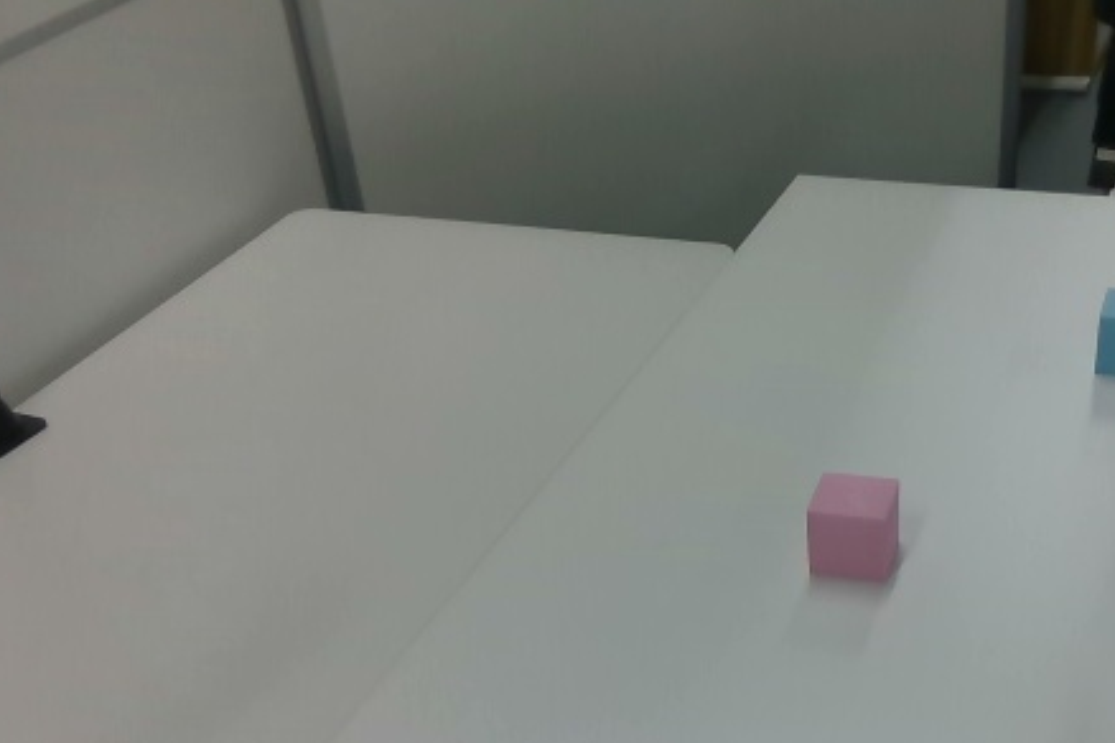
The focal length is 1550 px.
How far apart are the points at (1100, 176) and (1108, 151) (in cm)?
2.1
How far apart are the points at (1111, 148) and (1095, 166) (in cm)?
2.3
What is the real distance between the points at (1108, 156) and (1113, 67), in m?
0.07
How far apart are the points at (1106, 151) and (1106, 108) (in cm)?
4.4
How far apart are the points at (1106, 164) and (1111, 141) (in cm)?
3.2
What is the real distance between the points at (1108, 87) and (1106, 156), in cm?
6.2
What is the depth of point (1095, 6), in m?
1.13
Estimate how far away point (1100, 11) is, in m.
1.12
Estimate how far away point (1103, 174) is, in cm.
117.6
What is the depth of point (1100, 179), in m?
1.18
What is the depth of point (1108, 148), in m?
1.16
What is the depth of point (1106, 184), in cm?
118.6
